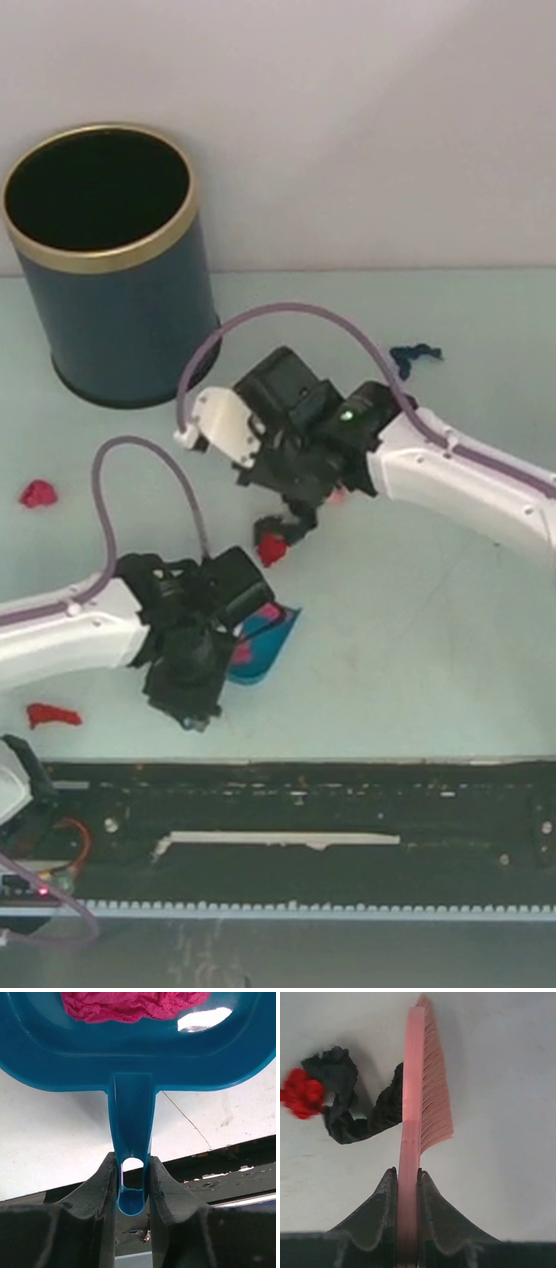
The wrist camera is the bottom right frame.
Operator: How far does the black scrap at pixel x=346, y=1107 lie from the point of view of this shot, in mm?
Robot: around 228mm
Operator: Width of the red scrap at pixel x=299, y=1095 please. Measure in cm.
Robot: around 3.5cm
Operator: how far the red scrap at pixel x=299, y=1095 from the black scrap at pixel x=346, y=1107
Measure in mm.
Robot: around 36mm
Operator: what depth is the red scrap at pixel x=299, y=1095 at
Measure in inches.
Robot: around 8.1in
